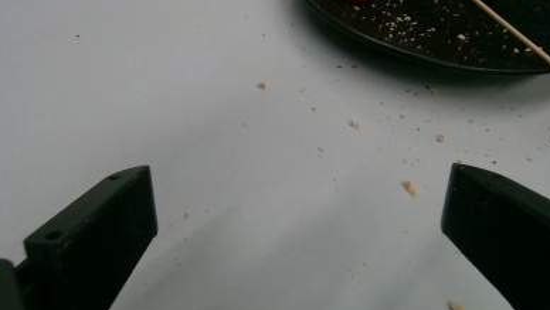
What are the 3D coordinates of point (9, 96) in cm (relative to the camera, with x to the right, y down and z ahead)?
(-14.0, -3.1, 15.7)

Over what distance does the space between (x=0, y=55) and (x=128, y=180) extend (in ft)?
0.557

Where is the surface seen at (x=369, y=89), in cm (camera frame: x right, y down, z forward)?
(5.3, -3.7, 17.6)

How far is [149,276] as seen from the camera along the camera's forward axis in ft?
0.365

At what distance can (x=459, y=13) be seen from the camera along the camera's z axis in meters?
0.213

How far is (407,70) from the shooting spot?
0.188 meters

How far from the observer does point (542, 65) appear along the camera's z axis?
0.538 feet

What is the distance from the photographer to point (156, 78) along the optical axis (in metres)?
0.171

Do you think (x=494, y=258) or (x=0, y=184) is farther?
(x=0, y=184)

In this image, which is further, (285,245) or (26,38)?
(26,38)

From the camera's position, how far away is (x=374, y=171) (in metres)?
0.144

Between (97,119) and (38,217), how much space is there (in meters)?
0.053

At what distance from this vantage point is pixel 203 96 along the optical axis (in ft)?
0.542

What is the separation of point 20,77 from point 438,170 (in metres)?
0.225

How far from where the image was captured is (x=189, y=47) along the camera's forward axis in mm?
188

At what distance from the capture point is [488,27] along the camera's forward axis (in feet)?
0.667

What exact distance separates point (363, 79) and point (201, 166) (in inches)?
4.16

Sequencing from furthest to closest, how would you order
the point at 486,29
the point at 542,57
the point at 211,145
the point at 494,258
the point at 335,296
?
1. the point at 486,29
2. the point at 542,57
3. the point at 211,145
4. the point at 335,296
5. the point at 494,258

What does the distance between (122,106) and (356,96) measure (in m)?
0.125

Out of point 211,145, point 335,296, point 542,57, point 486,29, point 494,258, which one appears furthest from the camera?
point 486,29

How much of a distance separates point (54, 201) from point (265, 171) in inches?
3.56

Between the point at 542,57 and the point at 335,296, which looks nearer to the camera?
the point at 335,296

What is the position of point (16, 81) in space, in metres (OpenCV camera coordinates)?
(-0.142, -0.040, 0.164)
